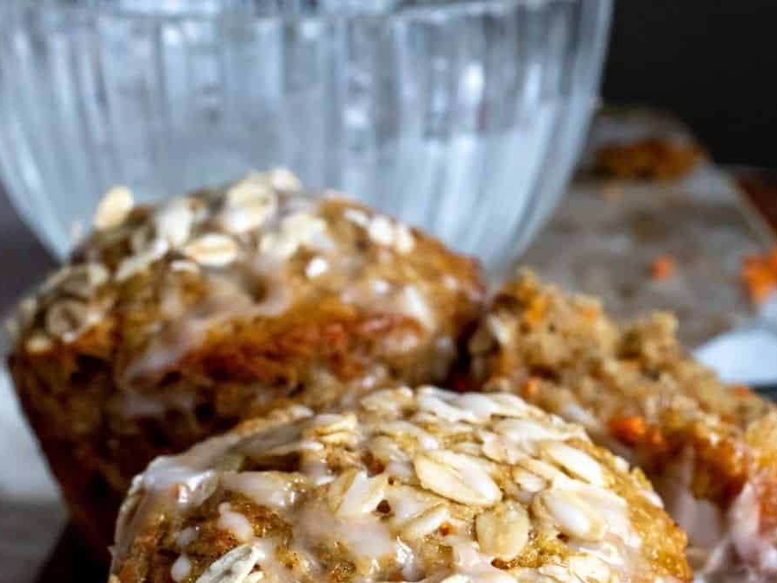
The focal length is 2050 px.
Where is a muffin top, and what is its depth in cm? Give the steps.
Position in the image: (394, 570)
Edges: (112, 574), (685, 566)
Size in the image = √((685 − 112)² + (574 − 566)²) = 573 px
Real size ≈ 6.7 cm
Distance = focal length × real size ÷ size in the image = 2050 × 6.7 ÷ 573 = 24.0 cm
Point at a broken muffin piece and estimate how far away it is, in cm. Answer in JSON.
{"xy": [708, 460], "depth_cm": 28.4}
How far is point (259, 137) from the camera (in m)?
0.400
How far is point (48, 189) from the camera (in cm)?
41.4
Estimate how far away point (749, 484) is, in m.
0.285
